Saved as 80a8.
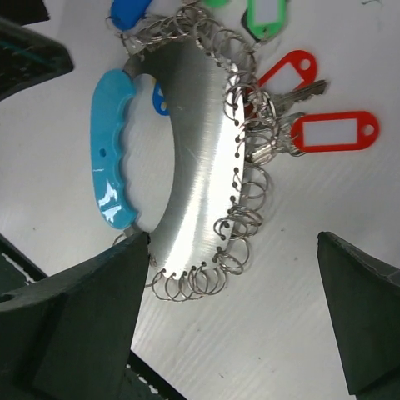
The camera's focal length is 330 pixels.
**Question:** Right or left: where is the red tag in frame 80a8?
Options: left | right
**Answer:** right

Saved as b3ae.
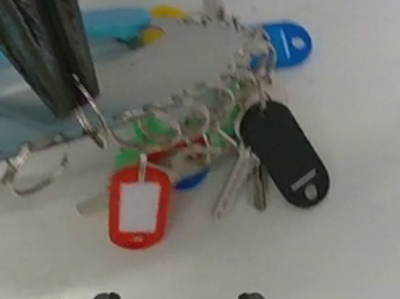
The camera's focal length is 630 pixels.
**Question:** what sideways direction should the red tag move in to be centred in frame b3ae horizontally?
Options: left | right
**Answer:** right

